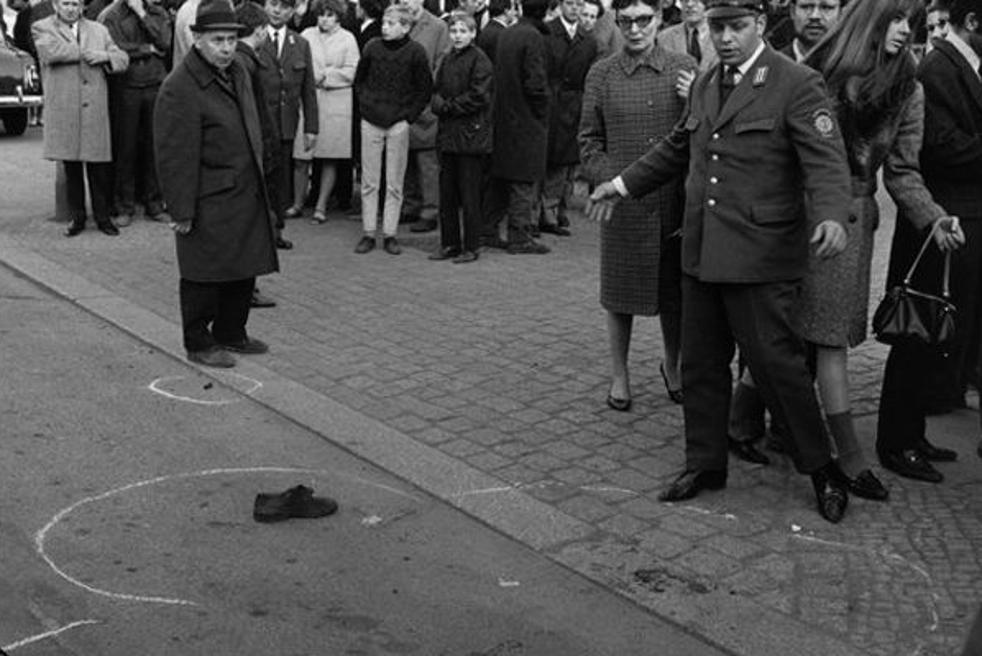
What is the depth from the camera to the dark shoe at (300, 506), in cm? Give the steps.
Edges: (252, 510), (338, 503)
True span across the line of sight ~ 32.2 cm
Apparent span = sqrt((338 - 252)**2 + (510 - 503)**2) = 86 px
Focal length ~ 1470 px
Distance = focal length * true span / apparent span = 1470 * 32.2 / 86 = 550.4 cm
